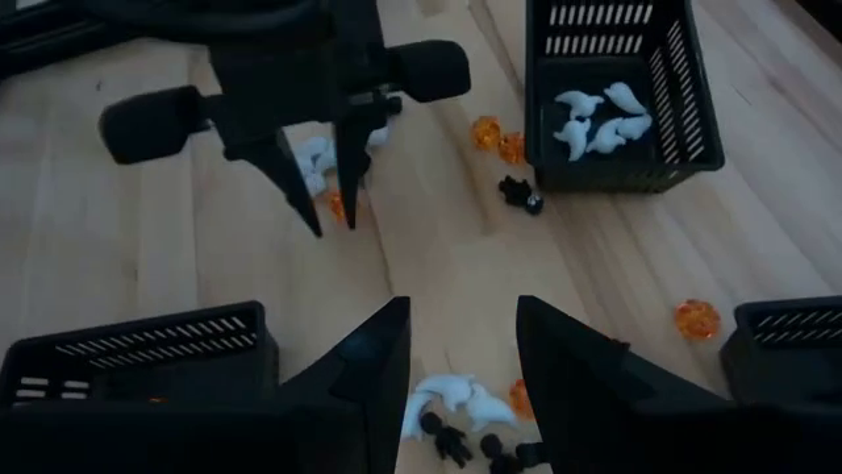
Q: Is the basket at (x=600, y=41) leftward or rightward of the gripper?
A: right
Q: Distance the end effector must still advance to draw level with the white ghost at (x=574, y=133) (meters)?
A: roughly 0.23 meters
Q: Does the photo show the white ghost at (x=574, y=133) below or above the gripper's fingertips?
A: above
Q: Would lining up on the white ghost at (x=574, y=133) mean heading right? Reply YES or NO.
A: YES
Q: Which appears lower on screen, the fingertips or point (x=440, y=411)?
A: point (x=440, y=411)
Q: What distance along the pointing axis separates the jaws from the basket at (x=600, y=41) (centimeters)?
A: roughly 28 centimeters
